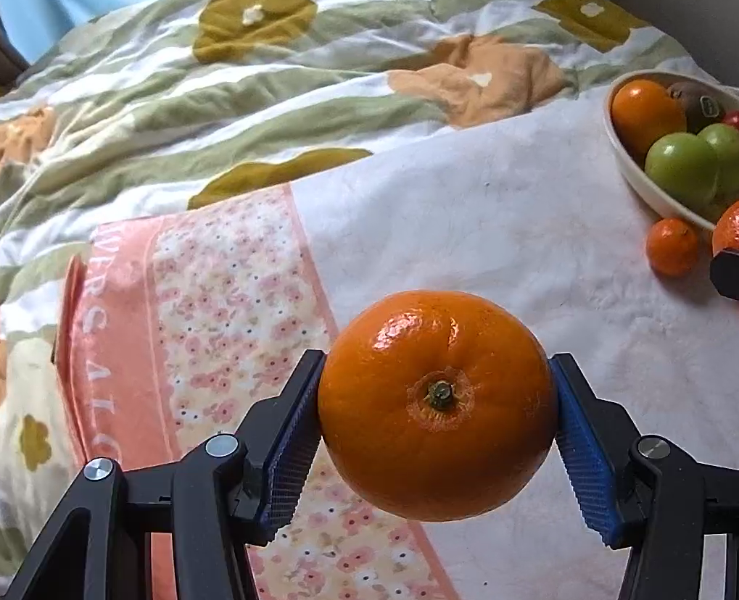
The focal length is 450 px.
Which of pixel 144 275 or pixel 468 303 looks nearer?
pixel 468 303

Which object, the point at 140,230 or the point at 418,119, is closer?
the point at 140,230

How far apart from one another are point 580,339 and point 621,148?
134 millimetres

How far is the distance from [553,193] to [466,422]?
0.242 m

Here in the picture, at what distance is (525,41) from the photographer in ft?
2.080

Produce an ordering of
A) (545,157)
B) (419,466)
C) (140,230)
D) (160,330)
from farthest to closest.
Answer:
(140,230) > (545,157) > (160,330) > (419,466)

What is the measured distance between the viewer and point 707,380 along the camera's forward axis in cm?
20.1

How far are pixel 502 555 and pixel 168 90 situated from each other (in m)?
0.823

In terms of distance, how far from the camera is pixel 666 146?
0.737ft

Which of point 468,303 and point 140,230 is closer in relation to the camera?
point 468,303

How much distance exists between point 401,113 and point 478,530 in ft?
1.778

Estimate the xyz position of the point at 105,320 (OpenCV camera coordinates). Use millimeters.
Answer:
(-178, 19, 262)

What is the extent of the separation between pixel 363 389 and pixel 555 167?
0.266m

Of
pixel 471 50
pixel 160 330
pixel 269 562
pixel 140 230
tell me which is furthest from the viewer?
pixel 471 50

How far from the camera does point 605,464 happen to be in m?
0.069

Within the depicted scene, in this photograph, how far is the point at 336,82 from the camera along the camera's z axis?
0.649 m

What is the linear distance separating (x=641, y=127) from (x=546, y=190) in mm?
86

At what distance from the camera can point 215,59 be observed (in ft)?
2.321

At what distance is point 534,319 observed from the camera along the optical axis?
0.237 m

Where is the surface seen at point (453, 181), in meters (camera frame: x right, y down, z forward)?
(0.056, -0.080, 0.291)

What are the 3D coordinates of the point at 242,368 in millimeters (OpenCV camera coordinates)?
(-71, 39, 241)

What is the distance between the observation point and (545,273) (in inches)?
9.82

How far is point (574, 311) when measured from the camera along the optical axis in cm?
23.6
